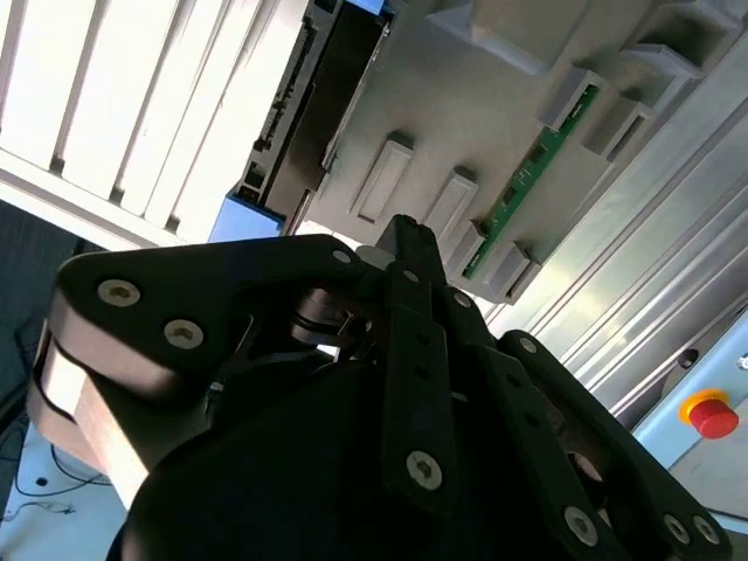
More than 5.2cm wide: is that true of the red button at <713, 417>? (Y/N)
N
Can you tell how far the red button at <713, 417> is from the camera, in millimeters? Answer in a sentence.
Along the camera's viewing axis, the red button at <713, 417> is 333mm out.
